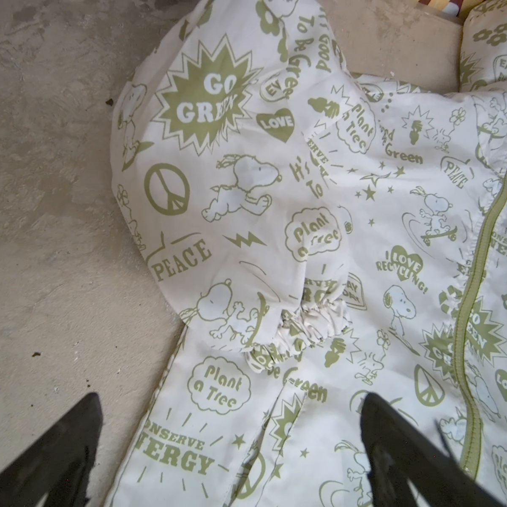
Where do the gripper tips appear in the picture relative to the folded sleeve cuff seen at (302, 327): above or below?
below
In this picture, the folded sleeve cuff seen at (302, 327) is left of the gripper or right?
right
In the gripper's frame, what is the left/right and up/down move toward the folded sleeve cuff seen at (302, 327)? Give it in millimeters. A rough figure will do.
right 50 mm and down 47 mm
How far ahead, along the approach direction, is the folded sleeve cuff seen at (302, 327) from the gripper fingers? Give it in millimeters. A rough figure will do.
93 mm
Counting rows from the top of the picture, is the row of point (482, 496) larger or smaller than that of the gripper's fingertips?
larger
